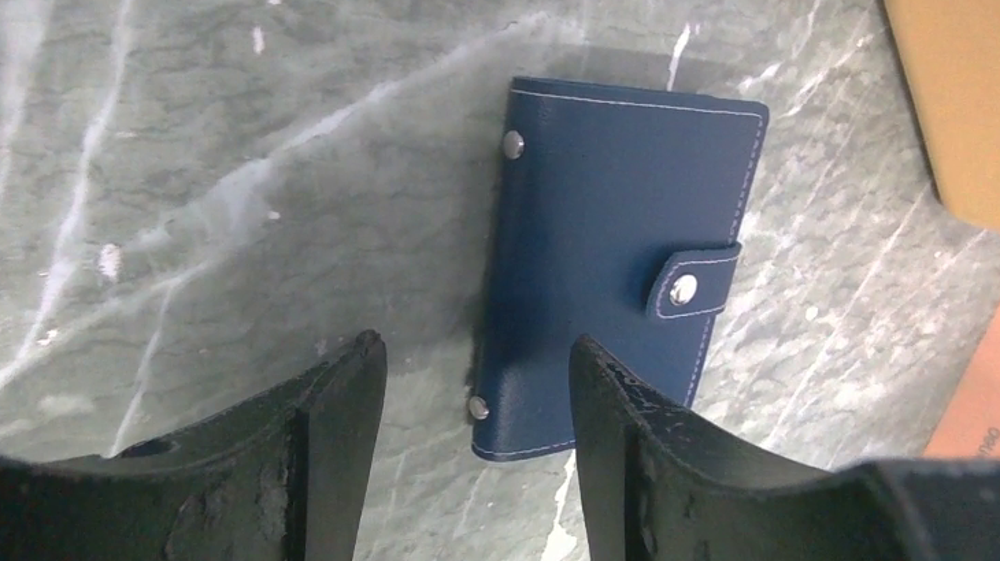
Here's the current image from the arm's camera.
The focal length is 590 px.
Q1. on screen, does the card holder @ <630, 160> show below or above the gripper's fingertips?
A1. Above

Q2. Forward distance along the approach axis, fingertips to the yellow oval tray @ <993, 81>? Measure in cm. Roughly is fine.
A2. 9 centimeters

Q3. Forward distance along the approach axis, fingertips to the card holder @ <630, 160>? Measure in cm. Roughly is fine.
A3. 4 centimeters

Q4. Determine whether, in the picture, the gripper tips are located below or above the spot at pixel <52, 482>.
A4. Above

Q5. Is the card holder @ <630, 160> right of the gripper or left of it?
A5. Right

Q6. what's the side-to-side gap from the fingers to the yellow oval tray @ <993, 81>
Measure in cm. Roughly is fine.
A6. Right: 17 centimeters

